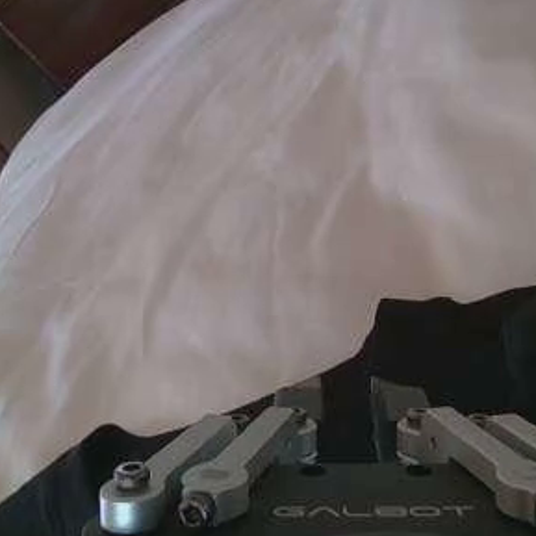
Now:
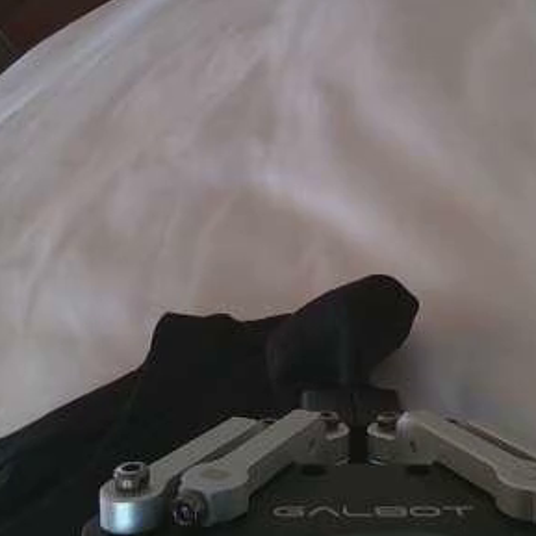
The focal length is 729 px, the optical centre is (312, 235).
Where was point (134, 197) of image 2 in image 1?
[231, 213]
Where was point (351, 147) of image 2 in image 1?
[456, 143]
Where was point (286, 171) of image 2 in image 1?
[390, 173]
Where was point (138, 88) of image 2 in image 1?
[206, 105]
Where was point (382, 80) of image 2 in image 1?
[477, 74]
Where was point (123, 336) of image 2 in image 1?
[257, 352]
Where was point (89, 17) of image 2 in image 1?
[136, 40]
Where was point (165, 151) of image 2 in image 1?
[254, 164]
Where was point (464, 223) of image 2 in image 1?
out of view
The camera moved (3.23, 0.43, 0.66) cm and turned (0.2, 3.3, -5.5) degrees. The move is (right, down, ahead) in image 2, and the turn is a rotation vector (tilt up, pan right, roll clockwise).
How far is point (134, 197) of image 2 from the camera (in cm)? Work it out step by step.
Match in image 1: (231, 213)
Lens distortion: small
With the camera's turn undone = (231, 213) rotated by (-0.2, -3.3, 5.5) degrees = (191, 206)
Disparity in x = 191 - 134 = 57 px
Pixels from centre = 191 - 312 = -121 px
Depth = (focal length * move right - pixels from centre * move ahead) / disparity = (729 * 3.23 - (-121) * 0.66) / 57 = (2354.67 - (-79.86)) / 57 = 2434.53 / 57 = 42.7 cm
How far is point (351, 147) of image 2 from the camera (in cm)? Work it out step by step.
Match in image 1: (456, 143)
Lens distortion: small
With the camera's turn undone = (456, 143) rotated by (-0.2, -3.3, 5.5) degrees = (421, 159)
Disparity in x = 421 - 351 = 70 px
Pixels from centre = 421 - 312 = 109 px
Depth = (focal length * move right - pixels from centre * move ahead) / disparity = (729 * 3.23 - 109 * 0.66) / 70 = (2354.67 - 71.94) / 70 = 2282.73 / 70 = 32.6 cm
